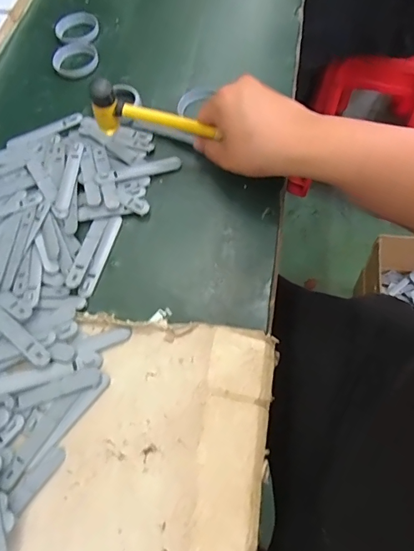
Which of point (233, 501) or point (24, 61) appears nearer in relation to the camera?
point (233, 501)

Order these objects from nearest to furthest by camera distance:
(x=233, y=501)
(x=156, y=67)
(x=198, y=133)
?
1. (x=233, y=501)
2. (x=198, y=133)
3. (x=156, y=67)

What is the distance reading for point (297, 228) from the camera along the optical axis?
4.151 feet

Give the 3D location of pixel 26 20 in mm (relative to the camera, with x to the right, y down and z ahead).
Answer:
(-260, -368, 610)

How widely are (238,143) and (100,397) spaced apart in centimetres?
26.2

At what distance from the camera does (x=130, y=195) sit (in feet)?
1.488

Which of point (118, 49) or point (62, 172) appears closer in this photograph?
point (62, 172)

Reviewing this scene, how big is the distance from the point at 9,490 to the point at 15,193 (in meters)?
0.293

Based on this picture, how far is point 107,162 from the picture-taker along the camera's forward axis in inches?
18.72

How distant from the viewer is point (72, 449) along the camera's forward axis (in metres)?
0.343

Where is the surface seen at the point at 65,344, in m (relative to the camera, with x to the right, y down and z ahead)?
(-0.125, 0.061, 0.375)

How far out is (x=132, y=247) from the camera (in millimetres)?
431

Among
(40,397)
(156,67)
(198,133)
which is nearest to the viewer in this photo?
(40,397)

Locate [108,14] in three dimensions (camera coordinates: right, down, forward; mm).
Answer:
(-144, -384, 622)

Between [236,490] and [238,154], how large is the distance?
0.960 feet

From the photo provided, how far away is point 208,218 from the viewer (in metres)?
0.437

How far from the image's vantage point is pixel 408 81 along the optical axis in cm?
95.0

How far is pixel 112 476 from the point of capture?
333mm

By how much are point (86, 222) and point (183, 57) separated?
0.971ft

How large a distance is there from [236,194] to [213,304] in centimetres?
12.6

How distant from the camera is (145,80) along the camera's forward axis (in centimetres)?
55.5

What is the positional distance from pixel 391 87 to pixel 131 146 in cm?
75.7
